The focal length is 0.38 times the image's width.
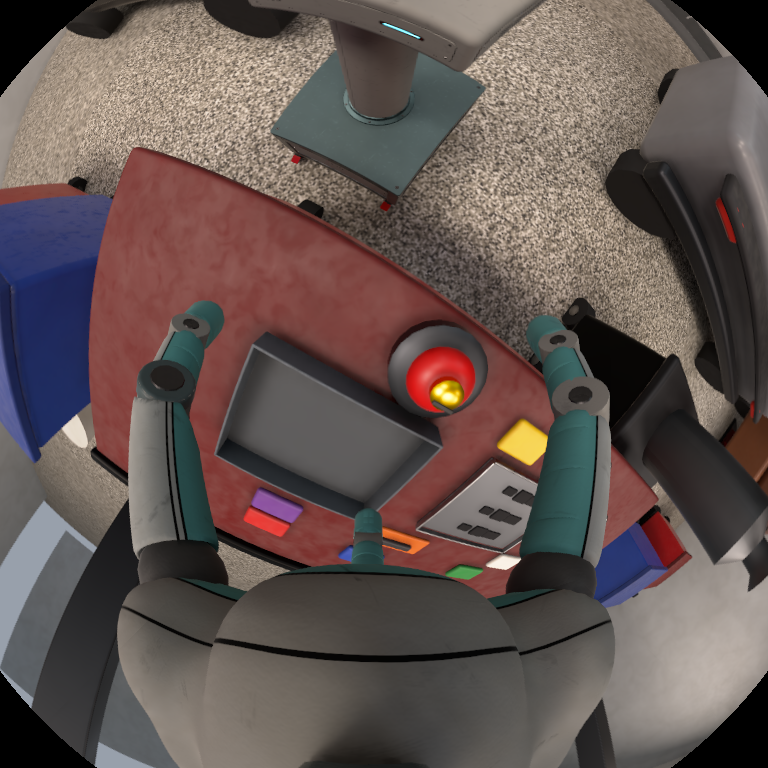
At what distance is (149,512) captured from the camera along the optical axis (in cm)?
4.6

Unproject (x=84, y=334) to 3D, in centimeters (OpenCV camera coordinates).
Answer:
(-80.3, -13.3, 46.7)

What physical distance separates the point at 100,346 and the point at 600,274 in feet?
5.774

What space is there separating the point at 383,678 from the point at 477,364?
1.060ft

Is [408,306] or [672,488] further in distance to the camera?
[672,488]

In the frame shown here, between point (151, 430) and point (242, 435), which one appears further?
point (242, 435)

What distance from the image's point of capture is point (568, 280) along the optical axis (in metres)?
1.079

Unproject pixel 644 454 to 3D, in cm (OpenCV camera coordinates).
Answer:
(90.7, 24.5, 69.5)

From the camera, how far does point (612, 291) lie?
3.562ft

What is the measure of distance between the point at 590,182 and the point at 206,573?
158.2 centimetres

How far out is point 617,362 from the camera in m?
0.785

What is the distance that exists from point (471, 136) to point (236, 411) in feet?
4.050

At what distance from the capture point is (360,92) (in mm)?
429

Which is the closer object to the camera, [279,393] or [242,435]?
[279,393]

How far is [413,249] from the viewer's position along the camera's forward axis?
3.429ft

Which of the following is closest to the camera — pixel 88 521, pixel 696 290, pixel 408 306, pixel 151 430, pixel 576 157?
pixel 151 430

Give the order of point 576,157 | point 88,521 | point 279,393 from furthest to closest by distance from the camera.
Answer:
point 88,521 → point 576,157 → point 279,393

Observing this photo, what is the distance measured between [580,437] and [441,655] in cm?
7.3

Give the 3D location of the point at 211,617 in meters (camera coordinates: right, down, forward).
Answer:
(-0.030, 0.041, 0.032)

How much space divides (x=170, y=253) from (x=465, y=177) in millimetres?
1072

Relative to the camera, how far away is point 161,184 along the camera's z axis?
0.225 m

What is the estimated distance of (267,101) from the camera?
0.705 m

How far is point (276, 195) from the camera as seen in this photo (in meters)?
0.923
